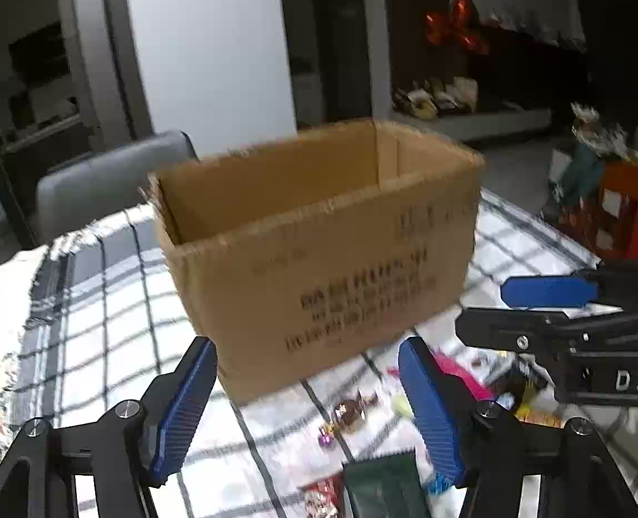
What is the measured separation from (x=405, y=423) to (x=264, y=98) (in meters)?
1.347

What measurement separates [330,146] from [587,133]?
6.789 feet

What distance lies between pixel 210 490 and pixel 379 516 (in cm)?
11.6

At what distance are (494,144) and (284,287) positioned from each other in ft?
10.311

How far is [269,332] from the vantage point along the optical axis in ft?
0.701

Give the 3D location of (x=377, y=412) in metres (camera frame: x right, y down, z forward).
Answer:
(0.045, 0.116, 0.239)

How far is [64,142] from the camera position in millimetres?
2399

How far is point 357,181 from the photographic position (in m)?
0.361

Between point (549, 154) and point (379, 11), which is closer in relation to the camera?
point (379, 11)

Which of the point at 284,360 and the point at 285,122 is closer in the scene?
the point at 284,360

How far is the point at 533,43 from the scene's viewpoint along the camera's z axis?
7.845 feet

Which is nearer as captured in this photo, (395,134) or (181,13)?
(395,134)

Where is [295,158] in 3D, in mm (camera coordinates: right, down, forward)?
(-22, -95, 314)

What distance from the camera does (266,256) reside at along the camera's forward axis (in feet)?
0.597

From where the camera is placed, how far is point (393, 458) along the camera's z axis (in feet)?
0.653

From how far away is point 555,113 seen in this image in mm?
2853

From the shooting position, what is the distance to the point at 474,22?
6.924 ft

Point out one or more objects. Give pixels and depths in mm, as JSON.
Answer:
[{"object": "small red packet", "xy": [325, 516], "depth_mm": 163}, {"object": "open brown cardboard box", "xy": [328, 255], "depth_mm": 202}, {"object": "dark green packet", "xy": [389, 516], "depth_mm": 164}, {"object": "checked tablecloth", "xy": [111, 299], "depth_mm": 368}]
